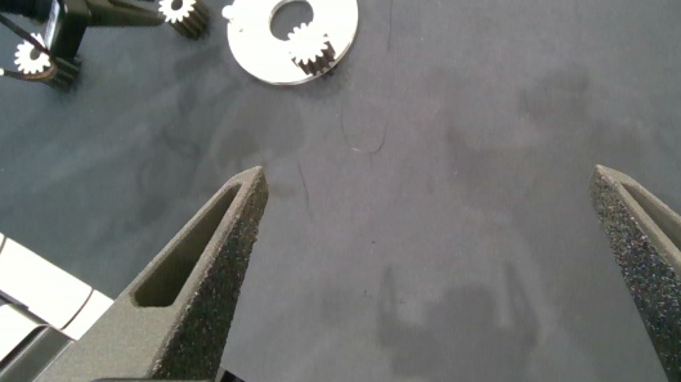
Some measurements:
### A gripper sweeps horizontally across the image from the left edge to the right edge. Which does it pass first, the small gear located at (310,48) or the smaller gear located at (184,12)?
the smaller gear

### Suppose the smaller gear located at (184,12) and the small gear located at (310,48) swapped positions. From the camera's view, which side of the small gear located at (310,48) would the smaller gear located at (184,12) sit on, left or right?
right

